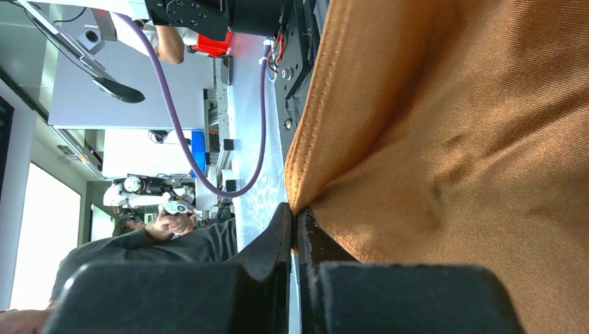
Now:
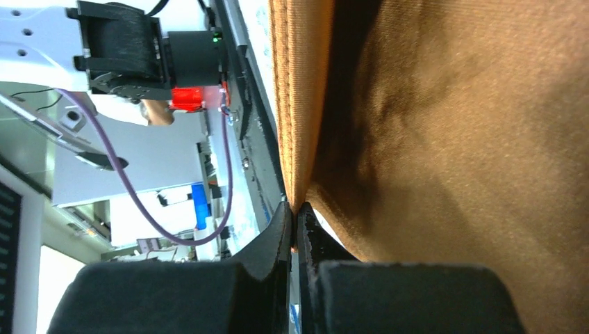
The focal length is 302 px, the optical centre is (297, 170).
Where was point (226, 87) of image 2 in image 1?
[282, 41]
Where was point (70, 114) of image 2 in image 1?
[88, 34]
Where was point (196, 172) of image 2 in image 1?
[198, 118]
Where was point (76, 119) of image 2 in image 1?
[95, 40]
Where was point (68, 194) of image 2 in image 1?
[66, 116]
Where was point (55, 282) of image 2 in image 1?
[39, 203]
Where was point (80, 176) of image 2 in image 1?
[80, 100]
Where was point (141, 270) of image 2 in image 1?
on the gripper
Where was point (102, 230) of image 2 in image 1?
[91, 158]
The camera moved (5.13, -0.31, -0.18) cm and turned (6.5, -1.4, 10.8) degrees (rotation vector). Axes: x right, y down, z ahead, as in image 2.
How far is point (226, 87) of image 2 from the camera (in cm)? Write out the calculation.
In image 1: (282, 41)
Lens distortion: small
With the camera's turn undone = (282, 41) rotated by (-6.5, 1.4, -10.8) degrees = (270, 84)
Parallax in x = 270 - 226 = 44 px
Pixels from centre = 270 - 297 = -27 px
Depth = (focal length * move right - pixels from centre * move ahead) / parallax = (302 * 5.13 - (-27) * (-0.18)) / 44 = (1549.26 - 4.86) / 44 = 1544.4 / 44 = 35.1 cm
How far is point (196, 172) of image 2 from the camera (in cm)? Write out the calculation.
In image 1: (198, 118)
Lens distortion: small
With the camera's turn undone = (198, 118) rotated by (-6.5, 1.4, -10.8) degrees = (202, 171)
Parallax in x = 202 - 196 = 6 px, too small to triangulate
Depth: about 226.1 cm
